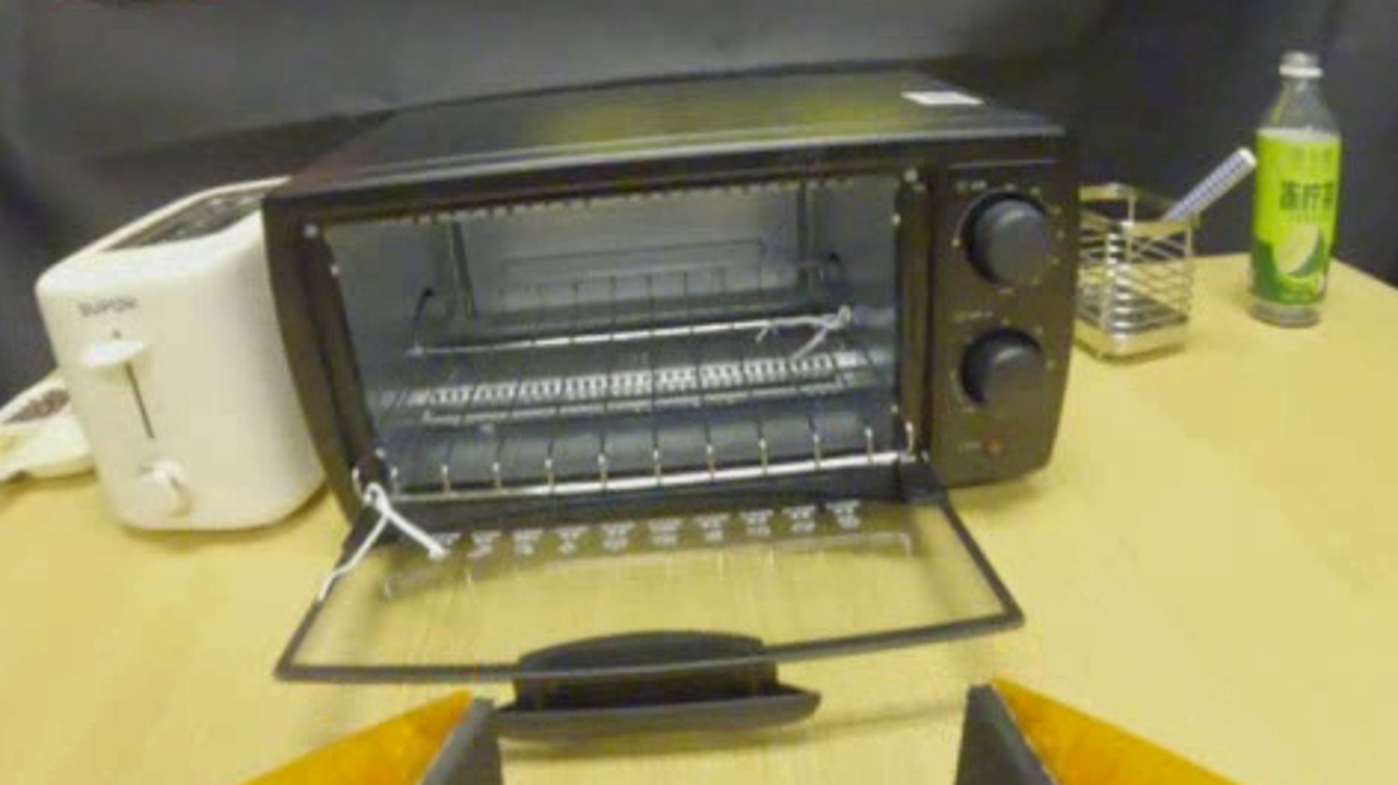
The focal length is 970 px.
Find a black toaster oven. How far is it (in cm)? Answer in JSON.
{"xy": [676, 309], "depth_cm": 54.2}
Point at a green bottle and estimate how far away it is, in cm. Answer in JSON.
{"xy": [1295, 152], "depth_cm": 54.7}
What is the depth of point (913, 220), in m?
0.368
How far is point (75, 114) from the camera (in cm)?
68.2
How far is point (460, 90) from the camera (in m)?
0.728
